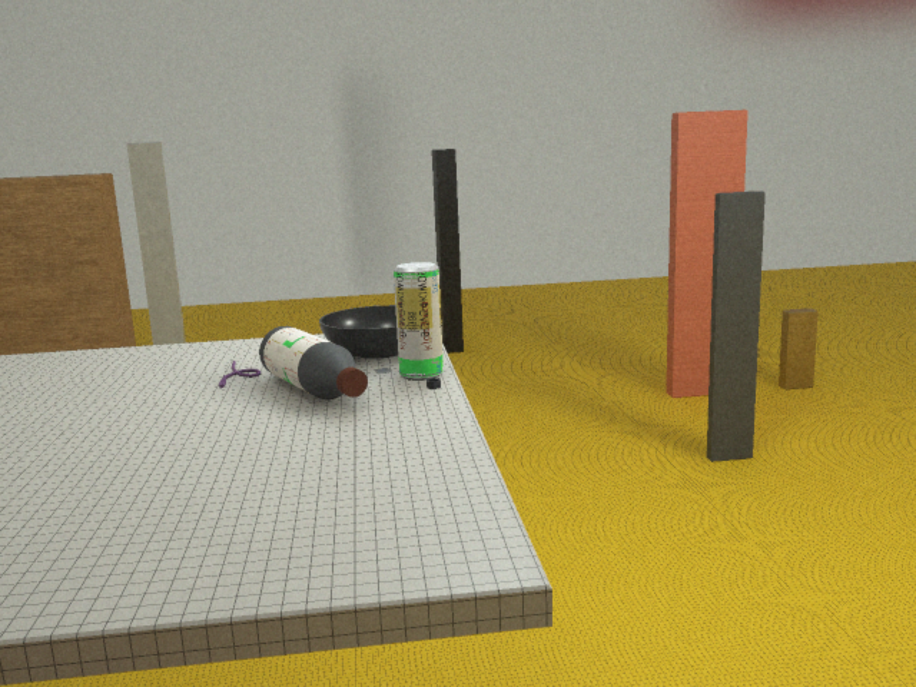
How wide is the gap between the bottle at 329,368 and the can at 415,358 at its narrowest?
2.7 inches
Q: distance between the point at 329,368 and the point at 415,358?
4.9 inches
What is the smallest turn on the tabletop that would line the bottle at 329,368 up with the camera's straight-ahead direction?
34 degrees
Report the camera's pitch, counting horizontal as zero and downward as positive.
14 degrees
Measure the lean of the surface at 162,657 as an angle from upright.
0 degrees
